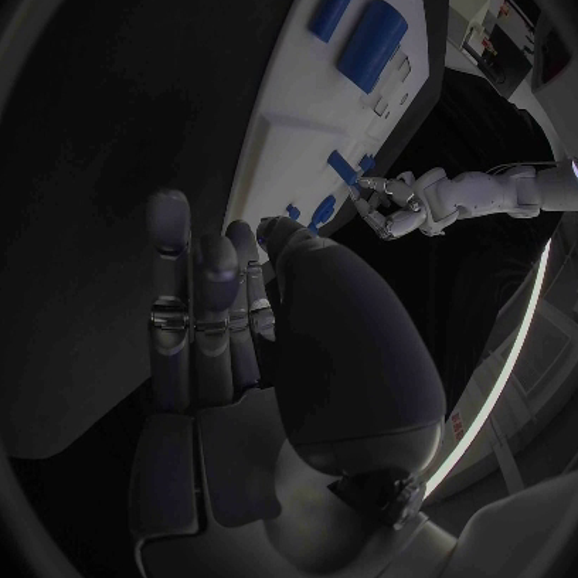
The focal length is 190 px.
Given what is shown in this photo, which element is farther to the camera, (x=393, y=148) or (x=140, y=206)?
(x=393, y=148)

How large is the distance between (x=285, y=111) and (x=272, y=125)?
1.9 cm

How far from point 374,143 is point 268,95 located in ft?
0.96

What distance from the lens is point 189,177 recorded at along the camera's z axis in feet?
0.34

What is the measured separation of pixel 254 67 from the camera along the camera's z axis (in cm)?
7.7

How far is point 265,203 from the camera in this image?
0.17 m

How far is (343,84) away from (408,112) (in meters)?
0.34

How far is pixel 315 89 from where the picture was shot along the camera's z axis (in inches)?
4.56

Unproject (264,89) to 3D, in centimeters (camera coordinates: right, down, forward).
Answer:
(-1.6, -9.6, 9.0)

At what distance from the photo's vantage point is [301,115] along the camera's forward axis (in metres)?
0.13

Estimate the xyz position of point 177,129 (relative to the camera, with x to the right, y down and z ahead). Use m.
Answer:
(-0.059, -0.065, 0.076)

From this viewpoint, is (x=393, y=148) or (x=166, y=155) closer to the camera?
(x=166, y=155)

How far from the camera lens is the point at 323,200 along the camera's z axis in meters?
0.33

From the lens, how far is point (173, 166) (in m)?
0.09

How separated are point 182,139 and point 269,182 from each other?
8.4 centimetres

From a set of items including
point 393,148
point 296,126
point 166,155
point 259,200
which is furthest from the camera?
point 393,148

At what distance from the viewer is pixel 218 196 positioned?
5.46 inches

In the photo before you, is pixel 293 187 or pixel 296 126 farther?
pixel 293 187

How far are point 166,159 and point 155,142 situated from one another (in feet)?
0.04

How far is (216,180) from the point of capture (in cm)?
12.4

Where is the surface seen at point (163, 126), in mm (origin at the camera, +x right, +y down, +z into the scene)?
(-63, -63, 69)

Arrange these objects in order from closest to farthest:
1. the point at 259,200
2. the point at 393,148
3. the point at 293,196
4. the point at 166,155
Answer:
the point at 166,155
the point at 259,200
the point at 293,196
the point at 393,148

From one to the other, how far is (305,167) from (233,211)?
8.3 centimetres
